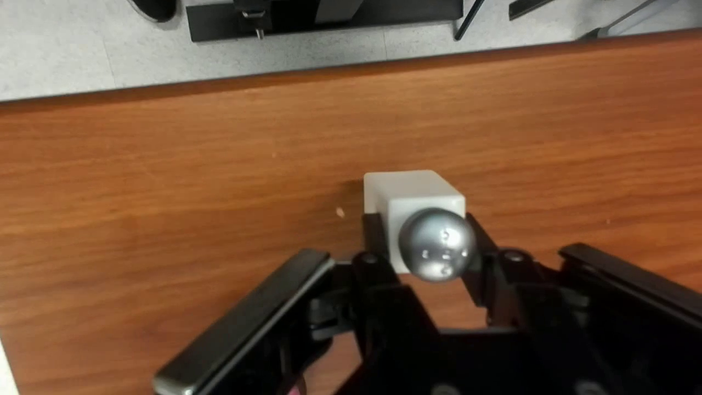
In the real scene, pixel (459, 152) and the silver cap at (437, 244) are separated by 100 mm, point to point.
The estimated distance from pixel (79, 310) to pixel (251, 158) is 126 mm.
Along the optical axis, pixel (65, 170) lies beyond the silver cap at (437, 244) by 60 mm.
The camera sees pixel (79, 310) at a depth of 220 mm.
The distance separating pixel (664, 312) and pixel (65, 170) is roughly 250 mm.
By my estimate, pixel (190, 45) is 935 mm from the camera.
